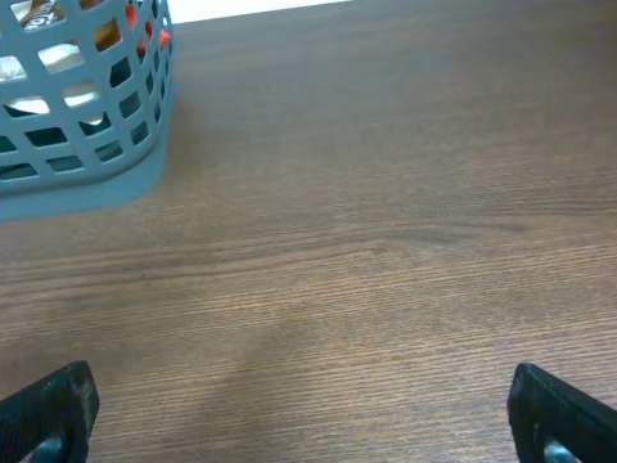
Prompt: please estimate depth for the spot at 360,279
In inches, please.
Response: 10.2 inches

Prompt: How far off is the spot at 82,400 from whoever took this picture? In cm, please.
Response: 8.9 centimetres

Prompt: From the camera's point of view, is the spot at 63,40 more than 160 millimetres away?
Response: yep

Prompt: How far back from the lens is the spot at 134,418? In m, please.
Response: 0.213 metres

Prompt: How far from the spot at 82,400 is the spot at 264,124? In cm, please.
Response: 31.9 centimetres

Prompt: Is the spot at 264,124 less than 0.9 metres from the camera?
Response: yep

